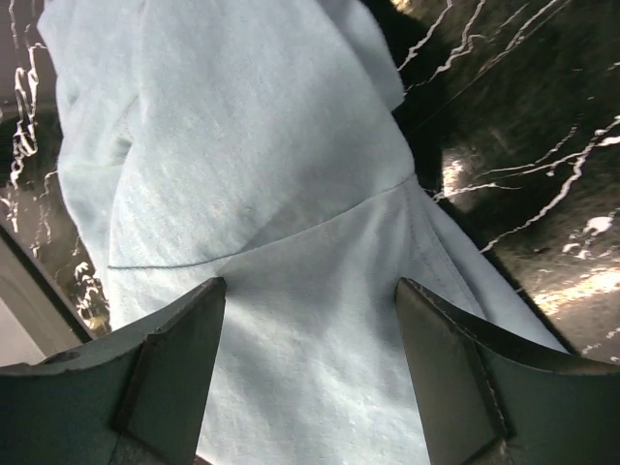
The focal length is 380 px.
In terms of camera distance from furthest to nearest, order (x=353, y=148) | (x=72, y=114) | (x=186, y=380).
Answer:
(x=72, y=114) > (x=353, y=148) > (x=186, y=380)

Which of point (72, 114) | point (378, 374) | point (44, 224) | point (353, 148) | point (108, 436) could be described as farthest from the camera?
point (44, 224)

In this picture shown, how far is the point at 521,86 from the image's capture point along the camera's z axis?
130 mm

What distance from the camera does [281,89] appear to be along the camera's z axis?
0.12m

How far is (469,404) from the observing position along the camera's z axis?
3.29 inches

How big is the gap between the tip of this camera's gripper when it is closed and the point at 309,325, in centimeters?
1.7

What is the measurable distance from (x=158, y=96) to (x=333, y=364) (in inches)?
4.83

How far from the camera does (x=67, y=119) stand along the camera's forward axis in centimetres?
21.0

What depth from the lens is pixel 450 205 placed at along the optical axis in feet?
0.52

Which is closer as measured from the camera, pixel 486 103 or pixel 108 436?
pixel 108 436

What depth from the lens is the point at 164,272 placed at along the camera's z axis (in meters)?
0.15

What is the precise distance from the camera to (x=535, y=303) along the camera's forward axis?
0.16 meters

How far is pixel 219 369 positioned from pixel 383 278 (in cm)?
8.1

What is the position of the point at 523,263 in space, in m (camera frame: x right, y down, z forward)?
(0.085, 0.011, 0.152)

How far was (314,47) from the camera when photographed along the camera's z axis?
0.384ft

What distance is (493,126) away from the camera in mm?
139

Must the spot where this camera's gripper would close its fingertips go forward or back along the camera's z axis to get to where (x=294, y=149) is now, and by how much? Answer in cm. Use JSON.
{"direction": "back", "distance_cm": 2.2}

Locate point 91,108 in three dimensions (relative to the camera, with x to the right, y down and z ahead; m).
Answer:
(-0.113, -0.065, 0.190)

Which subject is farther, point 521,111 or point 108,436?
point 521,111

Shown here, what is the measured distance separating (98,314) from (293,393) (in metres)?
0.29

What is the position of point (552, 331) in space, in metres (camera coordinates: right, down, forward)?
(0.100, 0.040, 0.157)

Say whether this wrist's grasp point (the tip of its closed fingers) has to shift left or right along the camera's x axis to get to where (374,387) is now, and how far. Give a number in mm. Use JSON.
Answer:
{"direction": "right", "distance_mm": 27}

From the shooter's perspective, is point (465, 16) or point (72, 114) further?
point (72, 114)

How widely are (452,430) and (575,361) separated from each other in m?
0.04

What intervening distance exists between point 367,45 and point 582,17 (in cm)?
6.6

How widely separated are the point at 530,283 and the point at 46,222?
0.40 metres

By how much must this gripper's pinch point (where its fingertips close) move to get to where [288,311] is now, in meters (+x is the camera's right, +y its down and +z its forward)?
(-0.009, 0.011, 0.003)
